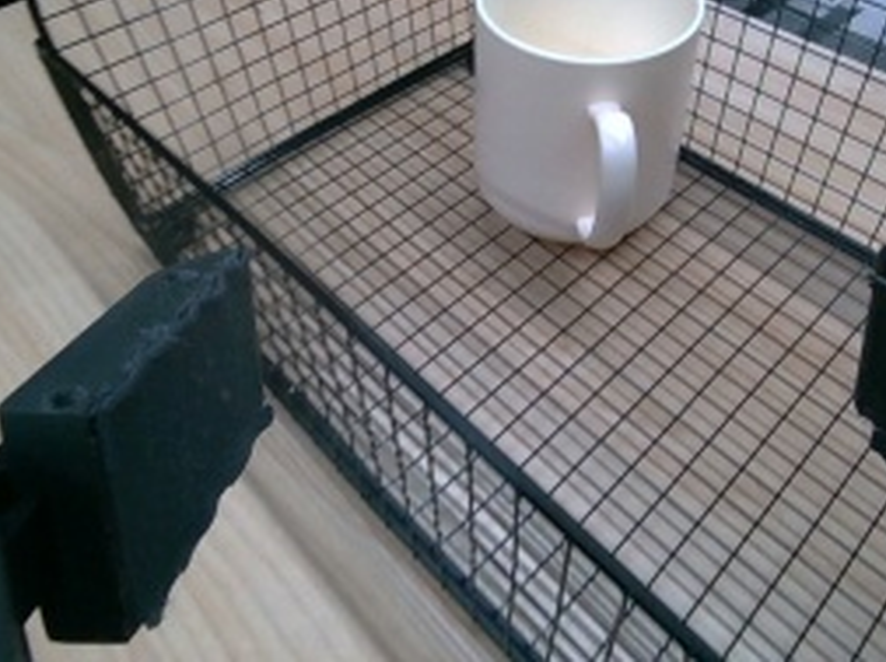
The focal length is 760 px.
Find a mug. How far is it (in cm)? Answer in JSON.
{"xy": [583, 85], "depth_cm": 24.5}
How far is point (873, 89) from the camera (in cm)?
38.1
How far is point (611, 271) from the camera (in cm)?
30.3
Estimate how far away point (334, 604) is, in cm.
22.5
